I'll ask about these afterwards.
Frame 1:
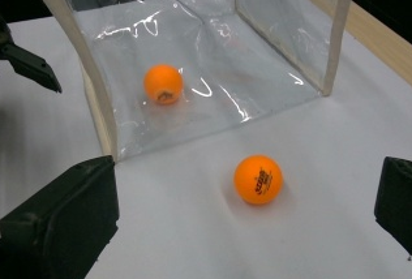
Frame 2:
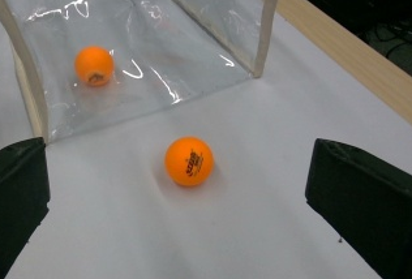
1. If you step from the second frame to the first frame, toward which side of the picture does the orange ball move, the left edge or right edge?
right edge
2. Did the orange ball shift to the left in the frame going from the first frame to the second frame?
yes
